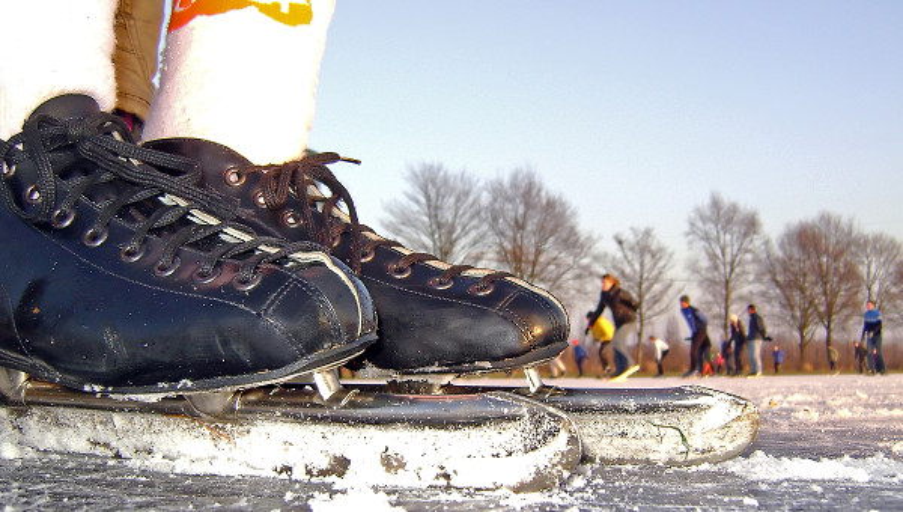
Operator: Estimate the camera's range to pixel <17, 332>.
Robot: approx. 508 millimeters
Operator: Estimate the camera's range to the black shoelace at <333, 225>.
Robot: approx. 584 millimeters
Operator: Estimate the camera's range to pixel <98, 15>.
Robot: approx. 561 millimeters
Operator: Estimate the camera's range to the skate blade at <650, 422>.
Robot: approx. 557 millimeters
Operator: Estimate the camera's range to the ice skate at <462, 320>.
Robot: approx. 574 millimeters
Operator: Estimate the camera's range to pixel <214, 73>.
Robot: approx. 593 millimeters
